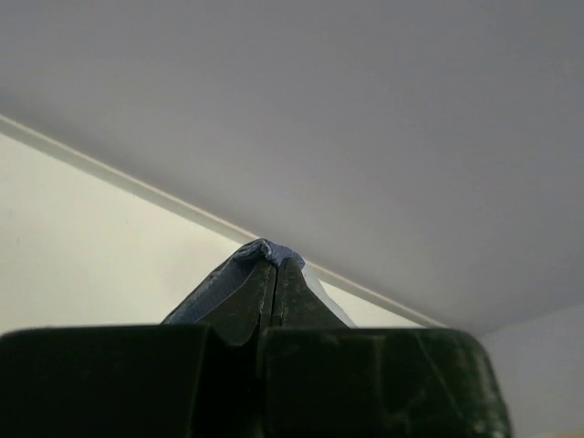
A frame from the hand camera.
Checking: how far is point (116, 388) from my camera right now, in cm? 3.1 centimeters
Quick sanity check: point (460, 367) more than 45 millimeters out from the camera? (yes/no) no
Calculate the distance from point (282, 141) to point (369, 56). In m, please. 0.157 meters
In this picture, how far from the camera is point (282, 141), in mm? 493 millimeters
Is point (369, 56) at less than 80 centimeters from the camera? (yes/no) yes
